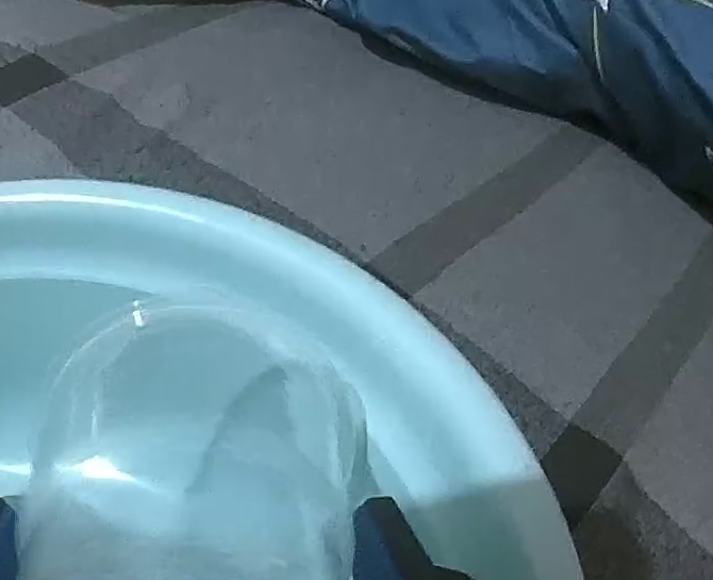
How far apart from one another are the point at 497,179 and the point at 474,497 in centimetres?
25.7

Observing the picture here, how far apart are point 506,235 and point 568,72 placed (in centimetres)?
12.8

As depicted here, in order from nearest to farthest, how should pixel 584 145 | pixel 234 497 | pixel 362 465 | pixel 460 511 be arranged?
pixel 234 497 < pixel 460 511 < pixel 362 465 < pixel 584 145

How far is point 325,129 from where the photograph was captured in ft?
1.256

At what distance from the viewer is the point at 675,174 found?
0.370 m

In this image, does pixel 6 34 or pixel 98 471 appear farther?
pixel 6 34

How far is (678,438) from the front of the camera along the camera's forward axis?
25.6 cm

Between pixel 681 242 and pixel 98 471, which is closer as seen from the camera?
pixel 98 471

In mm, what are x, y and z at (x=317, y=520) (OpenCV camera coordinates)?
(-6, 41, 112)

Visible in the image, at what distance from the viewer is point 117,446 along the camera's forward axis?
0.112 meters

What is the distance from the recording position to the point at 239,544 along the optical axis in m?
0.098

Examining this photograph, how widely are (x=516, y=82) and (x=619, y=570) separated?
0.978 ft

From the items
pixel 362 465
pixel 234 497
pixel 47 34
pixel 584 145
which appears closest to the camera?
pixel 234 497

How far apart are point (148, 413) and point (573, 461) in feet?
0.595

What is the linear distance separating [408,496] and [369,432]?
0.064ft

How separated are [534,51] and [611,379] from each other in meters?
0.211

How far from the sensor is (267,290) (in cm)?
17.6

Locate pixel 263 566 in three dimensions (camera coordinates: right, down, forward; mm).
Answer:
(-13, 44, 96)

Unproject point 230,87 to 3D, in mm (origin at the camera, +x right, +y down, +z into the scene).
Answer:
(-78, -133, 410)

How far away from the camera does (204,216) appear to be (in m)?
0.181

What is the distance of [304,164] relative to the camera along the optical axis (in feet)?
1.168

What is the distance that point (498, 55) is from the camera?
393 millimetres

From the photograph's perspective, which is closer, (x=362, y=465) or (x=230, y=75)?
(x=362, y=465)
